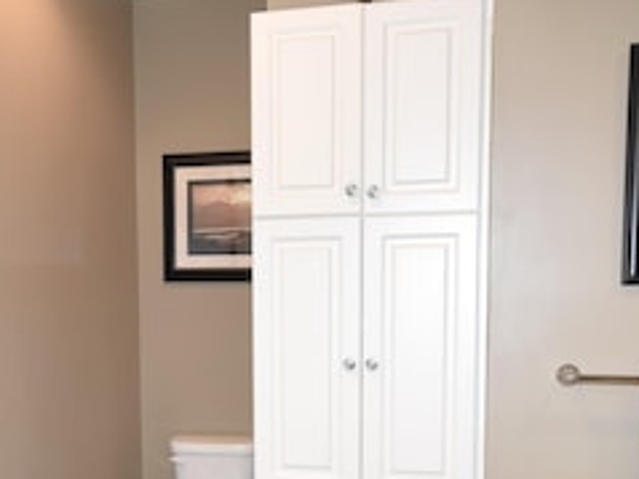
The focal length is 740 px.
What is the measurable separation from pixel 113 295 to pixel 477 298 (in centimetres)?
173

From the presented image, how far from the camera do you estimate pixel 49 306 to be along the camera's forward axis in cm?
260

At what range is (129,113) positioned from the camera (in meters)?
3.37

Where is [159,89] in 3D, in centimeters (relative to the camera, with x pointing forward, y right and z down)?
(342, -74, -66)

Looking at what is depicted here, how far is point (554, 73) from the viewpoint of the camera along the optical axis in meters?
1.97

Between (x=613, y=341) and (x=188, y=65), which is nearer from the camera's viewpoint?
(x=613, y=341)

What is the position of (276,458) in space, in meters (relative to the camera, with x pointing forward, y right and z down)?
(2.05, -0.13, 0.63)

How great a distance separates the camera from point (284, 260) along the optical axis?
2.08 m

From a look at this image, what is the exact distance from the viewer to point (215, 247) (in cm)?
333

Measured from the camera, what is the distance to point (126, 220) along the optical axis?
3293 mm

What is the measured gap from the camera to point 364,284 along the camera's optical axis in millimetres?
2039

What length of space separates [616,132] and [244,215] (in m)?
1.74

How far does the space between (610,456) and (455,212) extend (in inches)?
28.7

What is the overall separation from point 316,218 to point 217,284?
1.36 metres

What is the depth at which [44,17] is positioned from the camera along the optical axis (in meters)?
2.68

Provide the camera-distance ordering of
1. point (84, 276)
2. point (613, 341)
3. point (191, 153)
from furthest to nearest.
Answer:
point (191, 153) → point (84, 276) → point (613, 341)

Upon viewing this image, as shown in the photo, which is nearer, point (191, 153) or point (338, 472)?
point (338, 472)

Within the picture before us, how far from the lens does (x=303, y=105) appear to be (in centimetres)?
212

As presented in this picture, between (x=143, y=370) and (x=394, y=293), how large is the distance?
173cm

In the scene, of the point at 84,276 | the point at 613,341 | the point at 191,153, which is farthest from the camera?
the point at 191,153

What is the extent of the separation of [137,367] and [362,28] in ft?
6.33

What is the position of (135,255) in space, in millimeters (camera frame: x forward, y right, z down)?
(3356, -858, 83)
